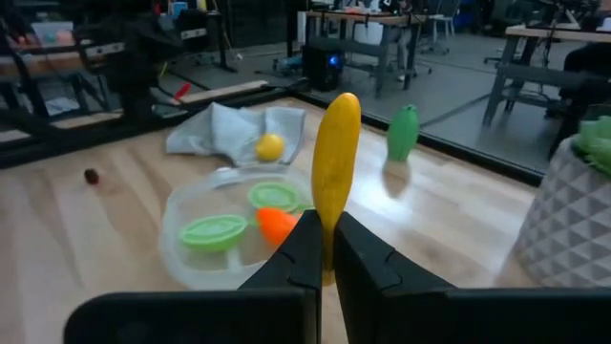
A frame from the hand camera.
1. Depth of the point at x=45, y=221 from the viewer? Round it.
Roughly 15 inches
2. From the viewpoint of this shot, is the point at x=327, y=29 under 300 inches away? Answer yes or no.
Yes
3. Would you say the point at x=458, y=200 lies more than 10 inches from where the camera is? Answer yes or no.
Yes
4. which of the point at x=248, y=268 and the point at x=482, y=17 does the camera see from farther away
The point at x=482, y=17
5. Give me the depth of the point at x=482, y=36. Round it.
Roughly 231 inches
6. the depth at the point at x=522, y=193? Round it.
Roughly 18 inches
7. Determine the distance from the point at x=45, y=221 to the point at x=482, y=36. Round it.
Roughly 280 inches
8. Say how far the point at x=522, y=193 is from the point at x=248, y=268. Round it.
Roughly 16 inches
